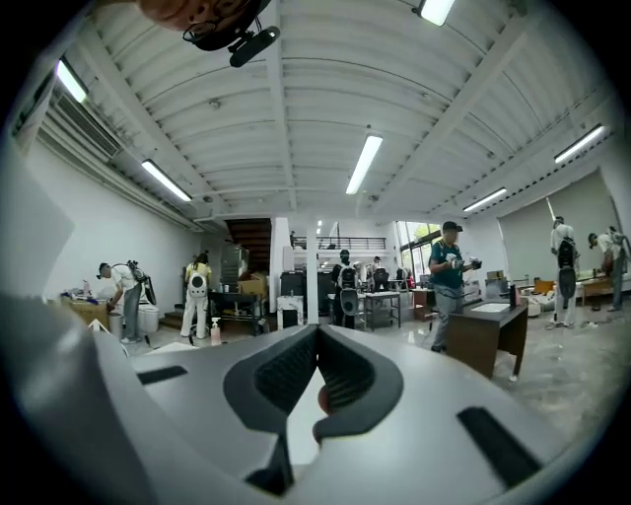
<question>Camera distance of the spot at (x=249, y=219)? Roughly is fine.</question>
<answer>3.9 meters</answer>
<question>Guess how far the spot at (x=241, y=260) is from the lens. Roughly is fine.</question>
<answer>3.5 meters</answer>
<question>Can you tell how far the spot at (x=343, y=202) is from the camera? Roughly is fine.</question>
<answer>3.5 meters</answer>
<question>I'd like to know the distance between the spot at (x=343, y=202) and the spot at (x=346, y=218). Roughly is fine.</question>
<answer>0.4 meters</answer>
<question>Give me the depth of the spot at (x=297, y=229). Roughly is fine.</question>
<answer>5.7 meters</answer>
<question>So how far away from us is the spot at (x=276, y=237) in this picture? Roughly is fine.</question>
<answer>3.8 meters</answer>
